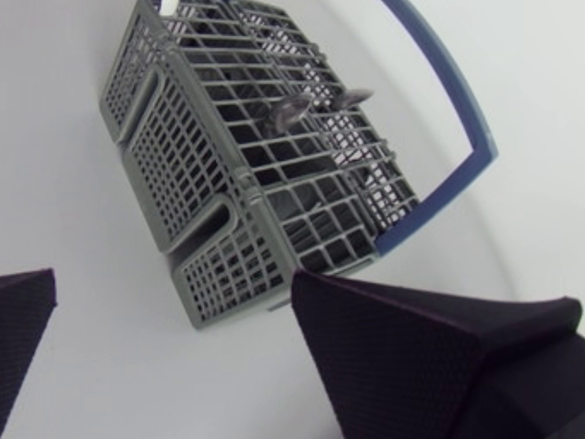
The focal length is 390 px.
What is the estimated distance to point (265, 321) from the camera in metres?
0.301

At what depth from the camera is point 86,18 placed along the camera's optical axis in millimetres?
330

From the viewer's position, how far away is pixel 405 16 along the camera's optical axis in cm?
17.4

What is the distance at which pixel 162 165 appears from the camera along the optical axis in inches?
9.39

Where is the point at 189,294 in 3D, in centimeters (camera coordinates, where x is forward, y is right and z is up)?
(25.0, -6.6, -5.0)

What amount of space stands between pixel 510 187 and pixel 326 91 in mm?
531

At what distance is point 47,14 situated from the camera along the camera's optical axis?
11.76 inches

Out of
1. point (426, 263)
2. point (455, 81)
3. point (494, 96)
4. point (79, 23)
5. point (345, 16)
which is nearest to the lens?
point (455, 81)

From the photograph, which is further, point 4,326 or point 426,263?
point 426,263

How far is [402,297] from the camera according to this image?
8.0 cm

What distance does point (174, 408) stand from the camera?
0.227 metres

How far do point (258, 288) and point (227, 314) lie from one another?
0.113 ft

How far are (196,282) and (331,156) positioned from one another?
4.54 inches

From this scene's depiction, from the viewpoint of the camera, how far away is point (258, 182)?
189 mm

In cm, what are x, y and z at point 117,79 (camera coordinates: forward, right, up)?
(25.4, -12.6, 10.4)

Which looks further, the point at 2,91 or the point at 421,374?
the point at 2,91

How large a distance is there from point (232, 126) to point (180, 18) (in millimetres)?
90

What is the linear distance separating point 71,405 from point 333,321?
0.185 metres

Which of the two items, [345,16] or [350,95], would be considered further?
[345,16]

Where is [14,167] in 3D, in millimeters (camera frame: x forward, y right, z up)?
(222, -194, 35)

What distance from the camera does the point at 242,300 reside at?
8.52 inches

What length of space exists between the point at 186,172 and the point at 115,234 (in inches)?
3.12

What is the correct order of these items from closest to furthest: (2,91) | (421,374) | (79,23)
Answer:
(421,374)
(2,91)
(79,23)
